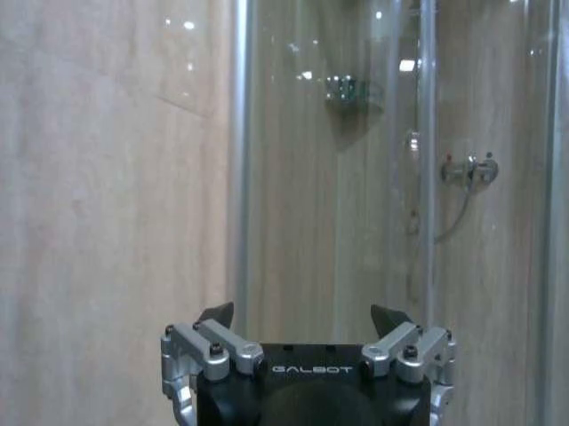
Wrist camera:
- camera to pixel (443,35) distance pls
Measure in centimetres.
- 130.4 centimetres
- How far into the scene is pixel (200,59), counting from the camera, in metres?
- 0.665 metres
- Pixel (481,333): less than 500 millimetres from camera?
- no
